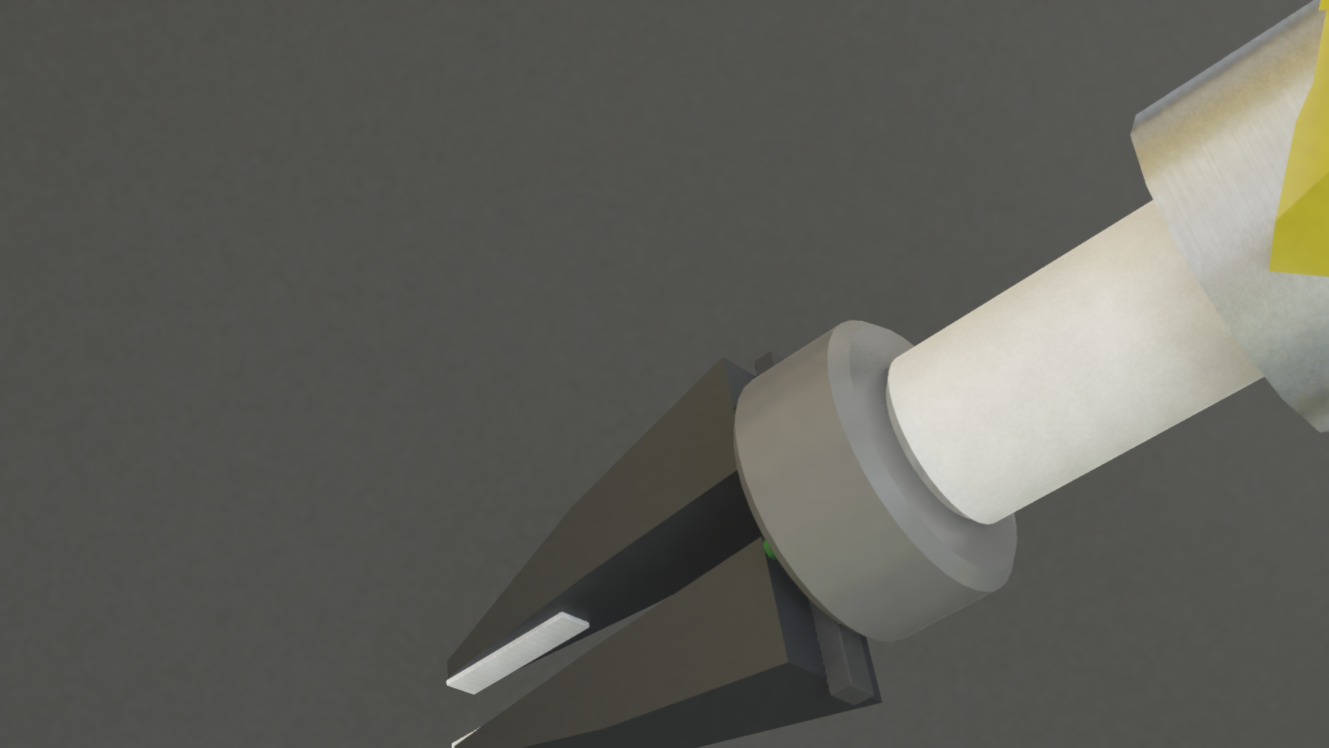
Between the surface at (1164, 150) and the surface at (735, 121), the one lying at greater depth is the surface at (735, 121).
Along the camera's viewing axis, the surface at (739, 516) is 39.8 cm out.
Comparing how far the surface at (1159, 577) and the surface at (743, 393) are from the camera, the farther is the surface at (1159, 577).
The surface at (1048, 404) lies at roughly 33.6 cm from the camera.
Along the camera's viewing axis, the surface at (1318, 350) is 30.2 cm out.
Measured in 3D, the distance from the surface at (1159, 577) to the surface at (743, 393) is 27.8 cm.
